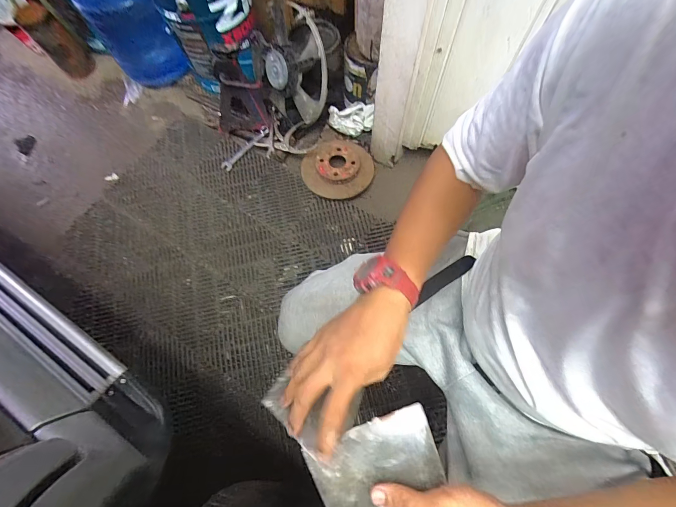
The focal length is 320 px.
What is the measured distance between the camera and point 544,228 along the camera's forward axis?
282 millimetres

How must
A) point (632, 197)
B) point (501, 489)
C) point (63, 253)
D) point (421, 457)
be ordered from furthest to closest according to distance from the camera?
point (63, 253) > point (501, 489) > point (421, 457) > point (632, 197)

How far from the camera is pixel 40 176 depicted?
42.01 inches

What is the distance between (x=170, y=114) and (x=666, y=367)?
4.510 feet

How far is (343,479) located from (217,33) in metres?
1.121

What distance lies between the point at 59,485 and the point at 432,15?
845 millimetres

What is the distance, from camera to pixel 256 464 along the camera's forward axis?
712 millimetres

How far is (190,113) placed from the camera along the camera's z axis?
112.2 cm

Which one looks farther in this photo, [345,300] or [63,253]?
[63,253]

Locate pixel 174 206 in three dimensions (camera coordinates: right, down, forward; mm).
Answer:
(-518, -147, 997)

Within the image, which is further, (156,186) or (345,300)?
(156,186)

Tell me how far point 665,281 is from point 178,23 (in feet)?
3.901

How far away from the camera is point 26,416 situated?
0.391 meters

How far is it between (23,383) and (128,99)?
1.088 meters

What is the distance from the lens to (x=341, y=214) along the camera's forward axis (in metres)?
0.972

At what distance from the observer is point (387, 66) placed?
709 mm

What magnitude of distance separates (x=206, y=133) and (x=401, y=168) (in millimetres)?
674

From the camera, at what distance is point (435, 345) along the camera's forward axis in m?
0.511

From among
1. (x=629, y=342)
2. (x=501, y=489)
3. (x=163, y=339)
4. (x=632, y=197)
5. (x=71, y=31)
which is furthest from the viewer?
(x=71, y=31)

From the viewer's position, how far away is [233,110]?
3.536ft

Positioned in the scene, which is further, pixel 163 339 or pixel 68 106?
pixel 68 106

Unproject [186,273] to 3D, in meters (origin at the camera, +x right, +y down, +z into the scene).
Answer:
(-0.440, 0.058, 0.914)

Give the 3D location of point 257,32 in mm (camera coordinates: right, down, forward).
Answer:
(-247, -679, 968)
